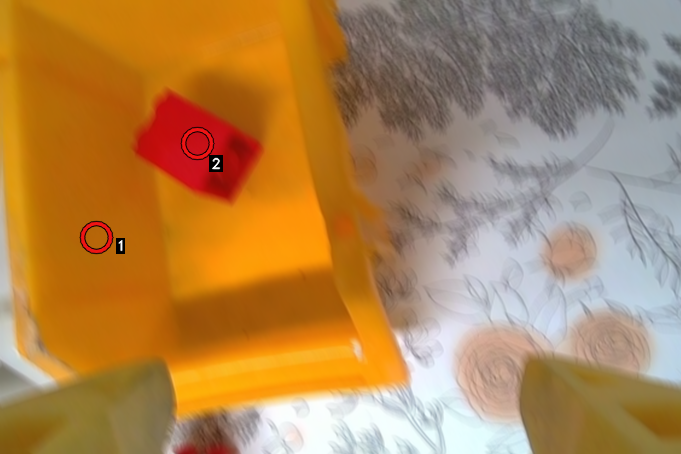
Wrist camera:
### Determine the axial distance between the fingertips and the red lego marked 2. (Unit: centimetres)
12.1 cm

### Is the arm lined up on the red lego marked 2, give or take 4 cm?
nope

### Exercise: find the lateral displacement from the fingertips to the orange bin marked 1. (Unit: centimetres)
left by 9.9 cm

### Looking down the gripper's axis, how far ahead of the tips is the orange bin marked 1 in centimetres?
9.6 cm

